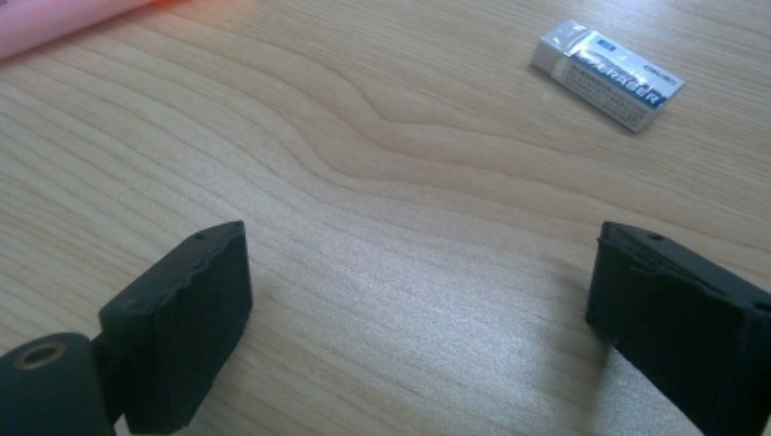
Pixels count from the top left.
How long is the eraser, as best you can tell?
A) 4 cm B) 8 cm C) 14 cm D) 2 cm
A) 4 cm
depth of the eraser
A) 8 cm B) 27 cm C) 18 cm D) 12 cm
D) 12 cm
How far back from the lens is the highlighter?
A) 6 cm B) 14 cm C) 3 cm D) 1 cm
B) 14 cm
